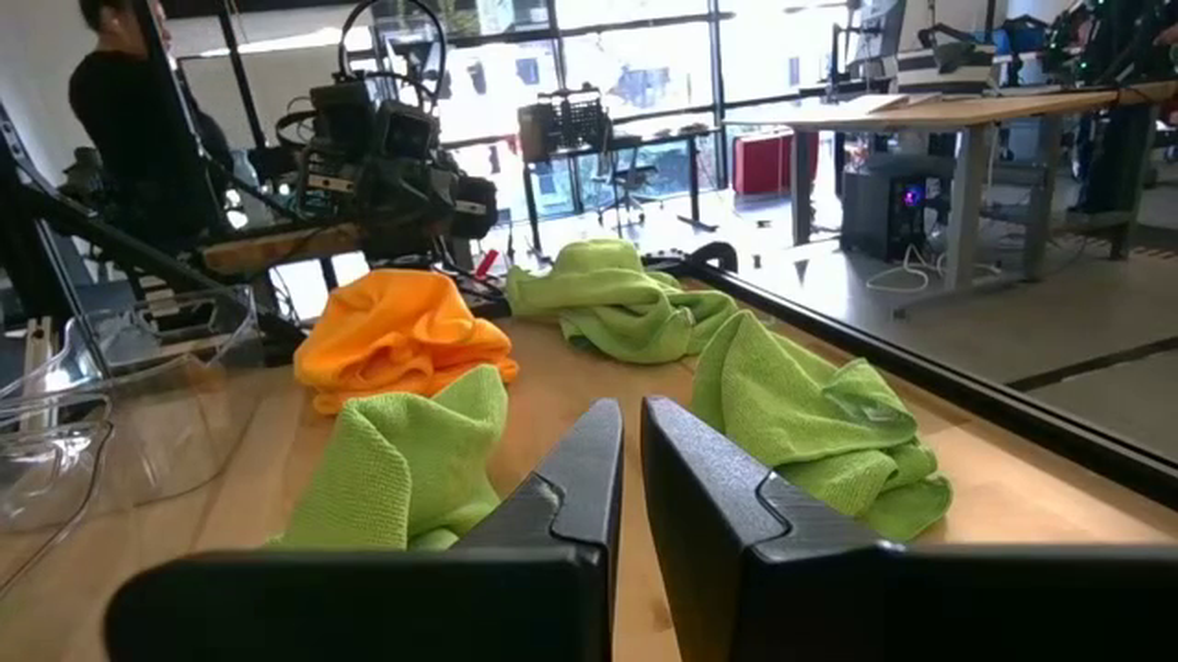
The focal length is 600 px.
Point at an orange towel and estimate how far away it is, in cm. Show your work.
Position in the image: (398, 339)
Opposite edges: (297, 353), (478, 320)
Span in the image = √((478 − 297)² + (353 − 320)²) = 184 px
True span ≈ 16.8 cm
Distance = focal length × true span / span in the image = 600 × 16.8 / 184 = 54.8 cm
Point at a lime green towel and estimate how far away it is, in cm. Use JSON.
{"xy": [398, 495], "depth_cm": 24.4}
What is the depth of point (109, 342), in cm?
67.2
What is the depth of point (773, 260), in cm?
363.9
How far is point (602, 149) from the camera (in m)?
3.84
